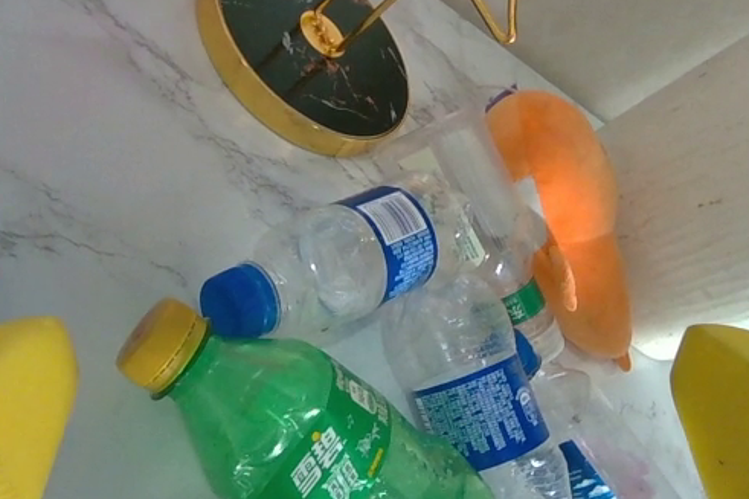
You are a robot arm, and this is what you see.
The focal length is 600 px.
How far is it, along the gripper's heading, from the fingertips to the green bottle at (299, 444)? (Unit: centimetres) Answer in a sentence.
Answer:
The along-axis distance from the fingertips to the green bottle at (299, 444) works out to 5.9 centimetres.
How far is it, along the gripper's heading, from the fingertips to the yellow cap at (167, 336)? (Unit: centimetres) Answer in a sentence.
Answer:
The along-axis distance from the fingertips to the yellow cap at (167, 336) works out to 7.4 centimetres.
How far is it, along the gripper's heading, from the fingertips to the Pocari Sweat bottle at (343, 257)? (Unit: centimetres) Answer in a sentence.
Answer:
The along-axis distance from the fingertips to the Pocari Sweat bottle at (343, 257) works out to 13.8 centimetres.
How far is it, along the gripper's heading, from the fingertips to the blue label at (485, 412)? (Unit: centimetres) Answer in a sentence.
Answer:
The along-axis distance from the fingertips to the blue label at (485, 412) works out to 11.7 centimetres.
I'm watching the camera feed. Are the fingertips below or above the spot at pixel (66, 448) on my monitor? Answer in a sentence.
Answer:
In the picture, the fingertips are above the spot at pixel (66, 448).
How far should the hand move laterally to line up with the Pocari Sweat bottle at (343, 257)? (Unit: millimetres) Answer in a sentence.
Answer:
Compared with the fingertips, the Pocari Sweat bottle at (343, 257) sits off to the side by 13 millimetres to the left.
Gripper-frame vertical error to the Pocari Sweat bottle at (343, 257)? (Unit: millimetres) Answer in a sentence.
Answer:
In the gripper's frame, the vertical correction needed to align with the Pocari Sweat bottle at (343, 257) is 89 millimetres down.
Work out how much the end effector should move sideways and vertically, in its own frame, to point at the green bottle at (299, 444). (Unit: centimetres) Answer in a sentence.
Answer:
To line the gripper up with the green bottle at (299, 444) in its own frame, it should move 2.5 centimetres to the left and 10.7 centimetres down.
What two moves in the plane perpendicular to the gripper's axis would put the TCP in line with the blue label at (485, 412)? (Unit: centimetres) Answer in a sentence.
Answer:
The in-plane displacement from the gripper axis to the blue label at (485, 412) amounts to 5.2 centimetres to the right and 16.3 centimetres down.
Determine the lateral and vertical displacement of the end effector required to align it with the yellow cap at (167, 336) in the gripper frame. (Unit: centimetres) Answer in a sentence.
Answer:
Aligning the claw with the yellow cap at (167, 336) in the tool frame takes 6.9 centimetres to the left and 7.3 centimetres down.
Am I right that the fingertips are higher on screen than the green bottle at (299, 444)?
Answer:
Yes.
